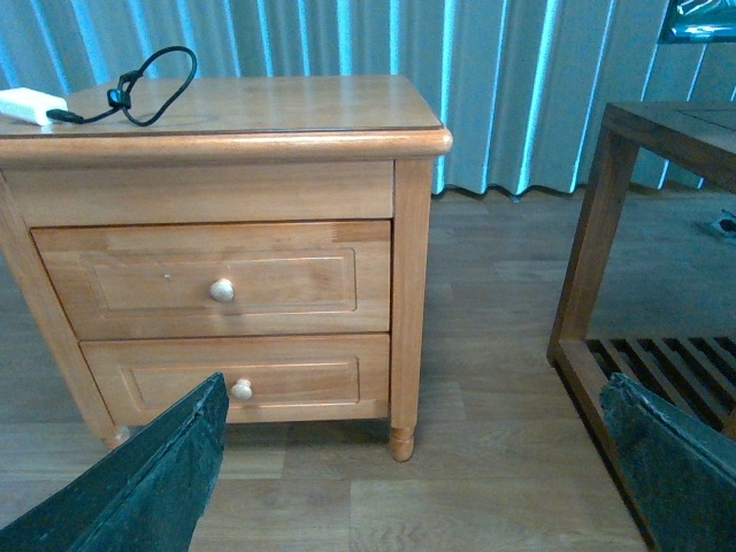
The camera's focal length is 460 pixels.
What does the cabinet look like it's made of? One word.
Wood
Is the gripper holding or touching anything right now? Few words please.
No, nothing
From this vantage point, how far off is the dark wooden table at (598, 217)? Use cm. Roughly is fine.
70 cm
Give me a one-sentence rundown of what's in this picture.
A light wooden cabinet with two knobbed drawers and a looped black cable on top stands on a wood-look floor, with a dark table to the right, a blue-green curtain-like backdrop behind and dark gripper fingers at the bottom edges.
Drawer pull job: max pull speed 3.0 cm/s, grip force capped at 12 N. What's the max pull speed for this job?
The max pull speed is 3.0 cm/s.
